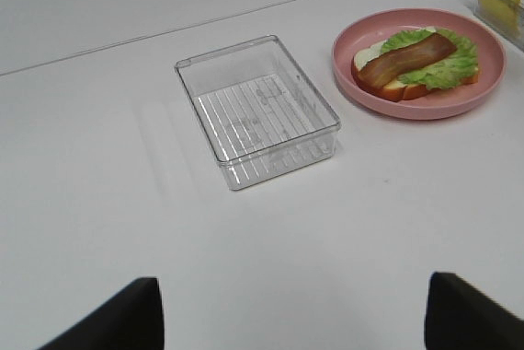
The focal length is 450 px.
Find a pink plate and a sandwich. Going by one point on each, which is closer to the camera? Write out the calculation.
Pink plate: at (374, 28), depth ≈ 62.9 cm
Sandwich: at (419, 62), depth ≈ 54.6 cm
Comparison: 54.6 < 62.9
Closer: sandwich
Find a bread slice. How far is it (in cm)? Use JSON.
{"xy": [395, 91], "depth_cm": 53.3}
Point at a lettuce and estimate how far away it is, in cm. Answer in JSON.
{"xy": [446, 74], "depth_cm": 53.9}
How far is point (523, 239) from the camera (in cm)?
41.6
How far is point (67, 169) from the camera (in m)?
0.504
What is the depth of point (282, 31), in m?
0.666
